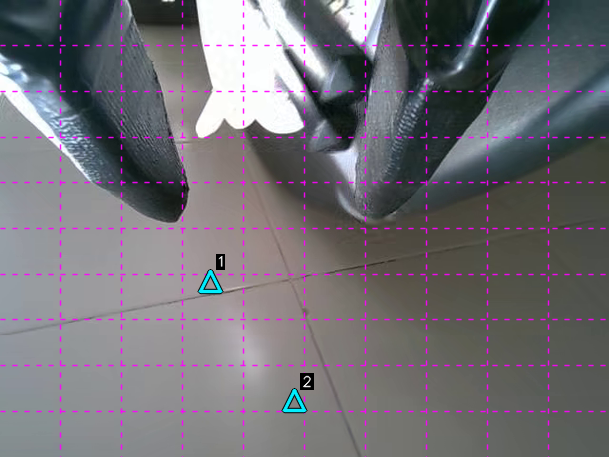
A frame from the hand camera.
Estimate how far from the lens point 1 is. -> ~31.2 centimeters
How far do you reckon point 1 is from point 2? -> ~11.6 centimeters
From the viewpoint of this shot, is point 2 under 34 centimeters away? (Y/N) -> Y
